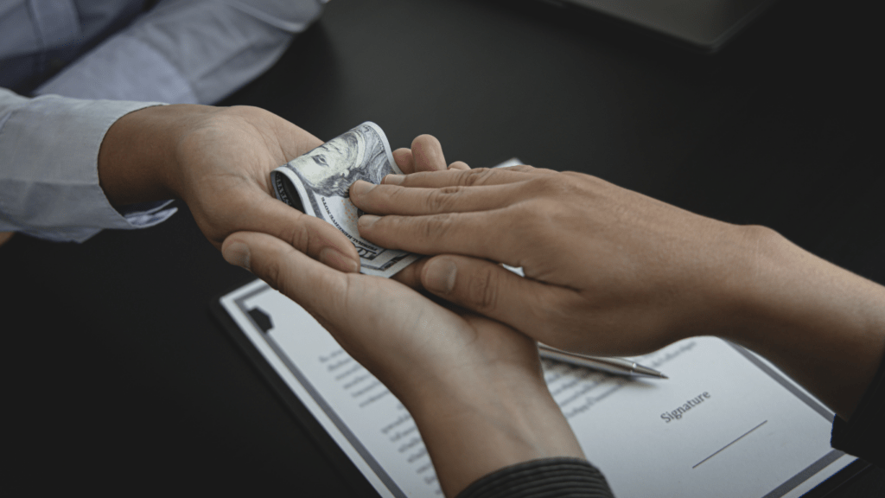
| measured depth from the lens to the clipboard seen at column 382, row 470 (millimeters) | 296 |
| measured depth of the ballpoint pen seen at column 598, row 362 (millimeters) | 326 |
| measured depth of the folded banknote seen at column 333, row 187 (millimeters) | 334 |
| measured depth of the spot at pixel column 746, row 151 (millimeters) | 454 |
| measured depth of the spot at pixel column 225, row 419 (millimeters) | 323 |
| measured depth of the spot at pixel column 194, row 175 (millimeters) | 323 |
